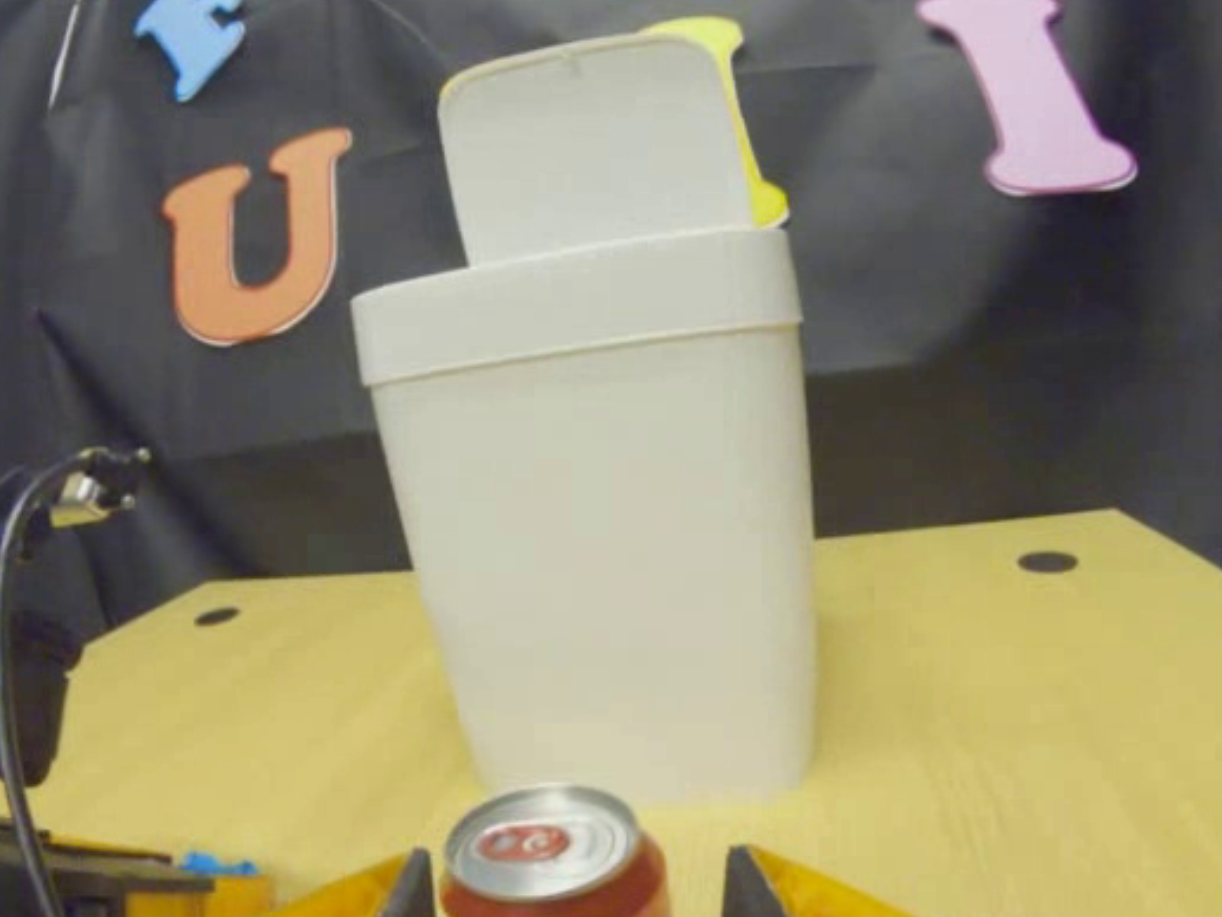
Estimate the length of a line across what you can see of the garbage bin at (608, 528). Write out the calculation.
True size ≈ 18.4 cm
Opposite edges: (388, 470), (805, 394)
Size in pixels = √((805 − 388)² + (470 − 394)²) = 424 px
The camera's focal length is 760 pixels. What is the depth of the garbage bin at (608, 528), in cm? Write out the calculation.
Depth = focal length × true size / size in pixels = 760 × 18.4 / 424 = 33.0 cm
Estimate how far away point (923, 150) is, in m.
0.593
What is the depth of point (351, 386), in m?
0.833
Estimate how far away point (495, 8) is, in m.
0.685
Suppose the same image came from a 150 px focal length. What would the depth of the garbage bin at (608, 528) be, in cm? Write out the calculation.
Depth = focal length × true size / size in pixels = 150 × 18.4 / 424 = 6.5 cm
